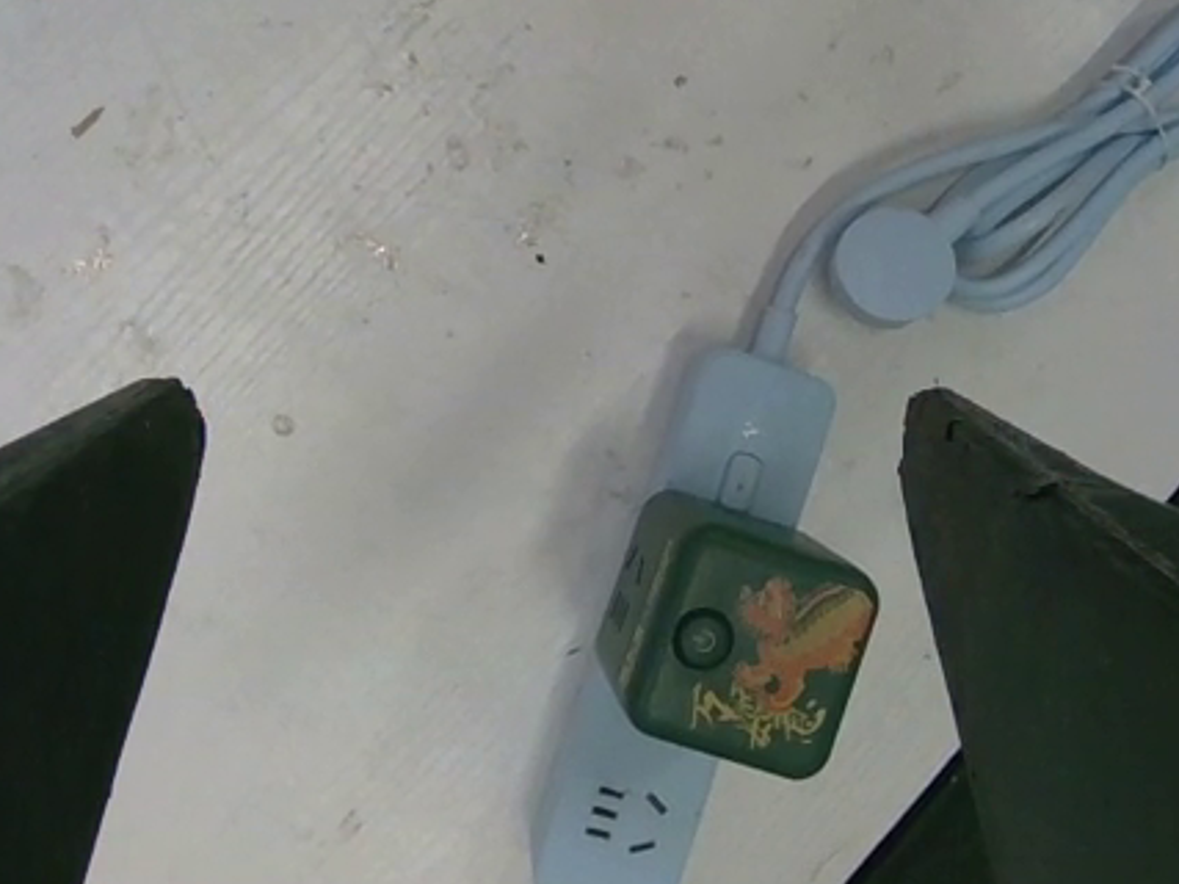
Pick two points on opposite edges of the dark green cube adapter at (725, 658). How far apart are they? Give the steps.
Actual size ≈ 5.9 cm
Endpoints: (696, 751), (769, 525)
Apparent size = √((769 - 696)² + (751 - 525)²) = 237 px
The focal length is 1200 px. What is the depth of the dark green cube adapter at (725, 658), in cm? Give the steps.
Depth = focal length · actual size / apparent size = 1200 · 5.9 / 237 = 29.9 cm
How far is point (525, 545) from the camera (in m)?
0.38
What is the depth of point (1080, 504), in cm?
10.0
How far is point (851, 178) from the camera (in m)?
0.40
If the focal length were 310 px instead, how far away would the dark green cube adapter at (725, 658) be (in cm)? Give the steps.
Depth = focal length · actual size / apparent size = 310 · 5.9 / 237 = 7.7 cm
